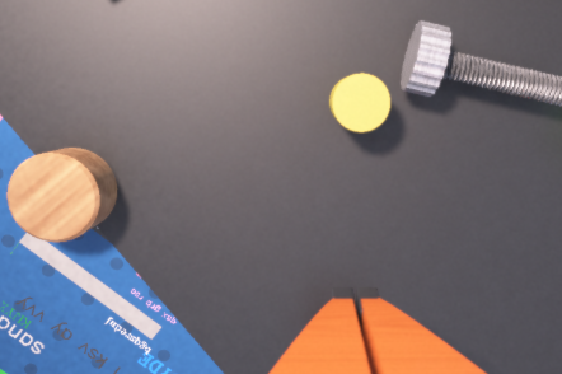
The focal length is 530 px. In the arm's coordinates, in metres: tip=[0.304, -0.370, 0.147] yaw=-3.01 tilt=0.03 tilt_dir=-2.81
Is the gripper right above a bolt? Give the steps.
Bolt: at (490, 74)
Going straight down, the gripper lands at: (338, 231)
Offset right in the image ≈ 0.061 m
Offset up in the image ≈ 0.070 m
Image right, in the arm's axes = (cos(yaw), sin(yaw)) = (cos(-3.01), sin(-3.01)) = (-0.991, -0.131)
Image up, in the arm's axes = (-sin(yaw), cos(yaw)) = (0.131, -0.991)
Move = offset right × image right + offset up × image up = 0.061 × (-0.991, -0.131) + 0.070 × (0.131, -0.991) = (-0.051, -0.077) m
Goal = tip + move = (0.304, -0.370) + (-0.051, -0.077) = (0.253, -0.447) m
Distance to move = √((-0.051)² + (-0.077)²) = 0.092 m
Lined up (within 0.02 m)? 0.092 ≥ 0.02, so no
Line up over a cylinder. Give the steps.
Cylinder: at (360, 102)
Going straight down, the gripper lands at: (338, 231)
Offset right in the image ≈ 0.007 m
Offset up in the image ≈ 0.059 m
Image right, in the arm's axes = (cos(yaw), sin(yaw)) = (cos(-3.01), sin(-3.01)) = (-0.991, -0.131)
Image up, in the arm's axes = (-sin(yaw), cos(yaw)) = (0.131, -0.991)
Move = offset right × image right + offset up × image up = 0.007 × (-0.991, -0.131) + 0.059 × (0.131, -0.991) = (0.001, -0.059) m
Goal = tip + move = (0.304, -0.370) + (0.001, -0.059) = (0.305, -0.429) m
Distance to move = √(0.001² + (-0.059)²) = 0.059 m
Lined up before the move (within 0.02 m)? 0.059 ≥ 0.02, so no
